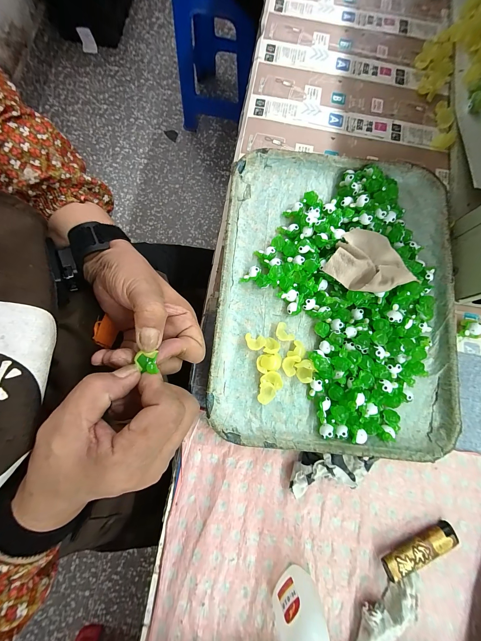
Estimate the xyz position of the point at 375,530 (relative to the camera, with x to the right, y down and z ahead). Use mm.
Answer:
(138, 214, 255)

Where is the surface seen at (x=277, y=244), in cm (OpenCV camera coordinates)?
(4.3, -8.9, 29.6)

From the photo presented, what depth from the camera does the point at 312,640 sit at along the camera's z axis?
0.192m

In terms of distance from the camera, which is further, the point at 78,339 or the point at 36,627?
the point at 36,627

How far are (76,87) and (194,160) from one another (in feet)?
2.469

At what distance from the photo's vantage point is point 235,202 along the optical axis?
0.298 m

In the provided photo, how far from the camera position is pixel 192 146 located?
1226 mm

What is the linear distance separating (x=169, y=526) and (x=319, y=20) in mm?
727

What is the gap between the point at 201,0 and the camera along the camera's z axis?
2.747ft

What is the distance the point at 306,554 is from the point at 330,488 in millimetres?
66

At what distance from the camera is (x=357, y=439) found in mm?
252

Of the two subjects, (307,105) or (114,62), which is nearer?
(307,105)

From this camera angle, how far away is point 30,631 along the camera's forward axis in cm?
78.8

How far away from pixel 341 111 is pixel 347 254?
0.240 meters

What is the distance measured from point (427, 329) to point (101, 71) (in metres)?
1.934

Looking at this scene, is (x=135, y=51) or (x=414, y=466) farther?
(x=135, y=51)

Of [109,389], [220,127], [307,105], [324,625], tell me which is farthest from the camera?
[220,127]

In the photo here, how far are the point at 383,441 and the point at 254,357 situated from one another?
0.158 m

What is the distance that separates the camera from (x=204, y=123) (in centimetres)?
123.7

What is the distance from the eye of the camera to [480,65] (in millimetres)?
349

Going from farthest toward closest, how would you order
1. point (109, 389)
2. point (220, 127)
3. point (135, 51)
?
point (135, 51), point (220, 127), point (109, 389)

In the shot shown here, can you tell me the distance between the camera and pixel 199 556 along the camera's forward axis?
248mm

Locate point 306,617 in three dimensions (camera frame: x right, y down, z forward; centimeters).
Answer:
(5.4, 24.4, 20.5)
